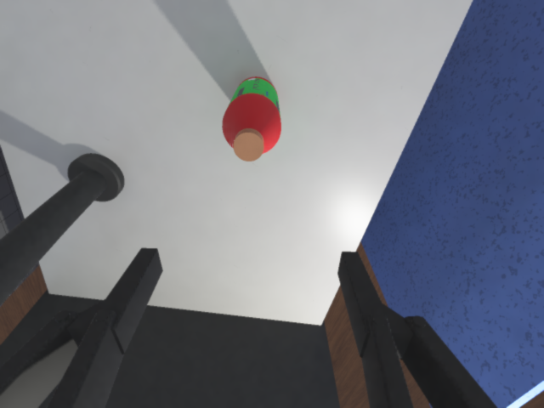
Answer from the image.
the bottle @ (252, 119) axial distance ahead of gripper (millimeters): 186
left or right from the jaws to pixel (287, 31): right
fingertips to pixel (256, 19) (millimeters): 377
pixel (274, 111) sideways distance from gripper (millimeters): 14 to the right
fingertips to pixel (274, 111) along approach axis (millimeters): 214
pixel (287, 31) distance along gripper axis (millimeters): 359
